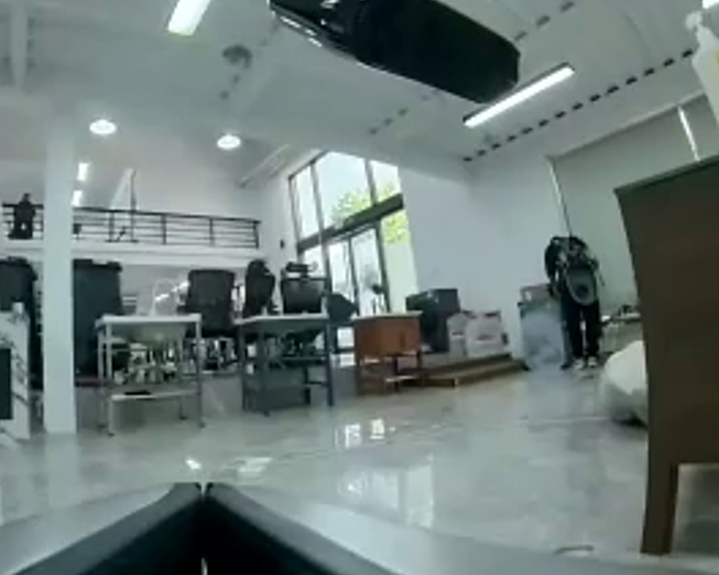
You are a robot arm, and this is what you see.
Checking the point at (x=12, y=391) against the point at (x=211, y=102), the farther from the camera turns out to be the point at (x=211, y=102).
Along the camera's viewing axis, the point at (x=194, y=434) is two hundred forty-five centimetres out.
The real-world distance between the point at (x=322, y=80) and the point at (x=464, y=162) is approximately three hundred seven centimetres.
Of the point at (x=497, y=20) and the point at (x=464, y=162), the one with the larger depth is the point at (x=464, y=162).
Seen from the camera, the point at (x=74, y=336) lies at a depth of two hundred fifty-six centimetres.
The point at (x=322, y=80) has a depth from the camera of three hundred seventy-six centimetres.
